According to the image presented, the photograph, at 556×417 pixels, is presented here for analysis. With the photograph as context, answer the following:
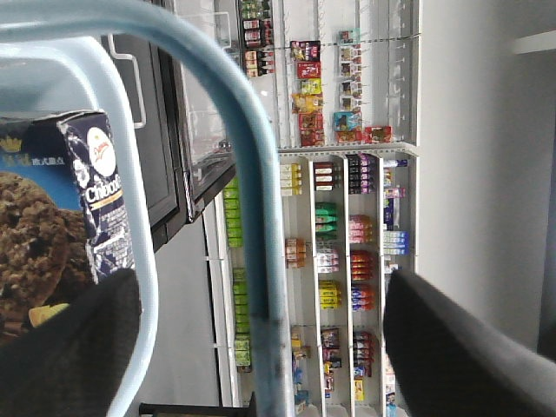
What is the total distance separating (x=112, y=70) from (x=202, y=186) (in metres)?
0.740

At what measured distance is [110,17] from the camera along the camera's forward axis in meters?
0.121

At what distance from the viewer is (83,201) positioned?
7.54 inches

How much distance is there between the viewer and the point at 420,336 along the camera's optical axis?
95mm

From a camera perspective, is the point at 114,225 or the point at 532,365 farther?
the point at 114,225

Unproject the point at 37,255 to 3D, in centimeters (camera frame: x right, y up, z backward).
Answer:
(-10.6, -3.1, -19.9)

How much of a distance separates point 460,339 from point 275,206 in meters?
0.044

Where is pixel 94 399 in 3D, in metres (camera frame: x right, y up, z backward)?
(-0.034, -0.041, -0.084)

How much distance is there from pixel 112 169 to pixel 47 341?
0.460 ft

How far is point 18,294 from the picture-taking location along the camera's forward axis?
0.201m

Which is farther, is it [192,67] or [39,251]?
[39,251]

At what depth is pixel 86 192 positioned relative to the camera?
19.2 centimetres

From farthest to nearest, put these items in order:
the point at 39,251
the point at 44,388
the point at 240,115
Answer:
the point at 39,251
the point at 240,115
the point at 44,388

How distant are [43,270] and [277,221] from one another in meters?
0.151

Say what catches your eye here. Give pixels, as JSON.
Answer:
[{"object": "yellow crown", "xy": [9, 142]}, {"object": "light blue plastic shopping basket", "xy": [141, 261]}]

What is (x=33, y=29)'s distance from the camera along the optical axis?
149mm

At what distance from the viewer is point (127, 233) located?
8.55 inches

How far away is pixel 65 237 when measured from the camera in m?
0.197
